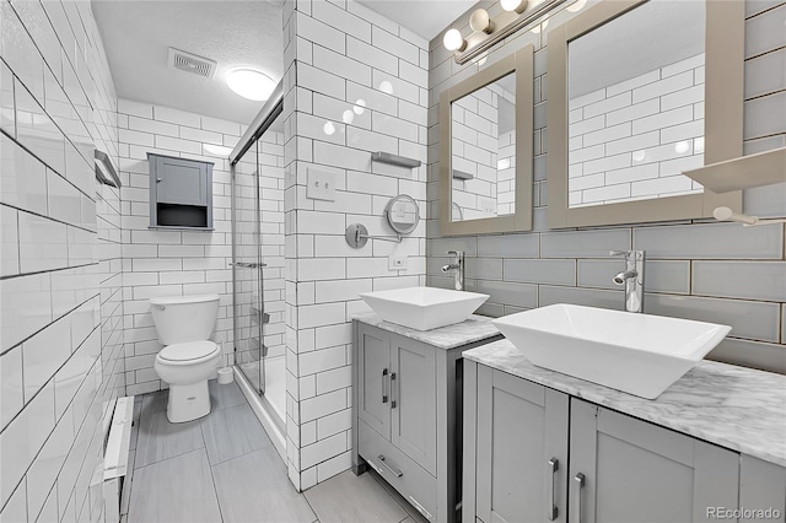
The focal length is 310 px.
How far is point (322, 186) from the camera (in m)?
1.60
